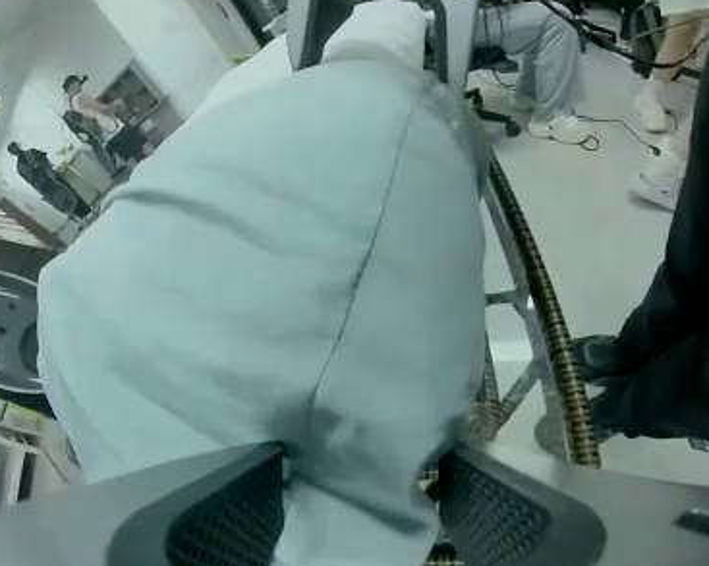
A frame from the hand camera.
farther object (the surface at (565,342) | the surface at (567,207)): surface at (567,207)
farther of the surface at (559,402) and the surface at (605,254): surface at (605,254)
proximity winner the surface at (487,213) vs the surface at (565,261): surface at (487,213)
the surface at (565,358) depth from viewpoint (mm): 143
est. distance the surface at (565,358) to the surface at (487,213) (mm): 146
